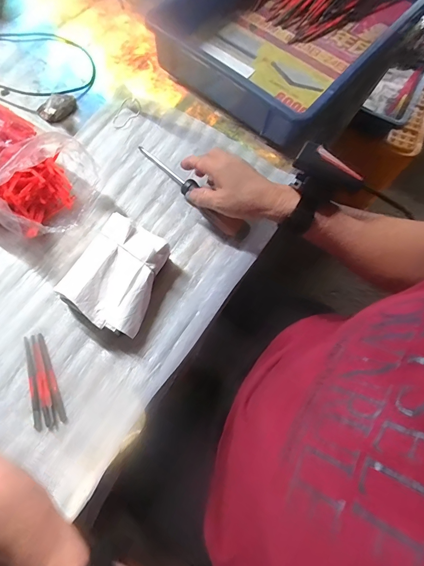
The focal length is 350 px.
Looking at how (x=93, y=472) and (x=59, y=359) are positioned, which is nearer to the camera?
(x=93, y=472)

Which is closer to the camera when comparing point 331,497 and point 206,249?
point 331,497

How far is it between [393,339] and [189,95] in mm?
466

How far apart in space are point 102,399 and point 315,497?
241 millimetres

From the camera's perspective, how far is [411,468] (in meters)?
0.201

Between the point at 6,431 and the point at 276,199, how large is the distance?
38.5 centimetres

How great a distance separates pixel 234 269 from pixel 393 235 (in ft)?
0.554

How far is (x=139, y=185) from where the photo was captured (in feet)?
1.616

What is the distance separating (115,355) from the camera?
398mm

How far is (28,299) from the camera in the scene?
0.420 m

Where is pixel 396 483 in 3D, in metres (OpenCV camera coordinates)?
(0.094, 0.103, 0.201)

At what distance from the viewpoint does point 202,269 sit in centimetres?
44.7

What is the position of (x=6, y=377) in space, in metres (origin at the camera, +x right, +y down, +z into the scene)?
(-0.239, 0.109, 0.384)

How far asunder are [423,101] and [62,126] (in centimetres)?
96.1

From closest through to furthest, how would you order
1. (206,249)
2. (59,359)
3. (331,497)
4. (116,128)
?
(331,497), (59,359), (206,249), (116,128)

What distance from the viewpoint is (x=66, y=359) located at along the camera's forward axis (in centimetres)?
39.6

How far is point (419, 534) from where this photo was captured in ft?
0.590

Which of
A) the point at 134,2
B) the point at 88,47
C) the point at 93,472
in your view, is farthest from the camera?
the point at 134,2

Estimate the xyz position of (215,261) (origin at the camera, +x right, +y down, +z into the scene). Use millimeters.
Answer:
(1, -28, 451)

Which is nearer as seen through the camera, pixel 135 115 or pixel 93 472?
pixel 93 472

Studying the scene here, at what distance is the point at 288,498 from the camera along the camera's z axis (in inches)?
10.05

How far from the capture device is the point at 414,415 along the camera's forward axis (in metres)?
0.222

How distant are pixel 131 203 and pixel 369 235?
0.965 feet
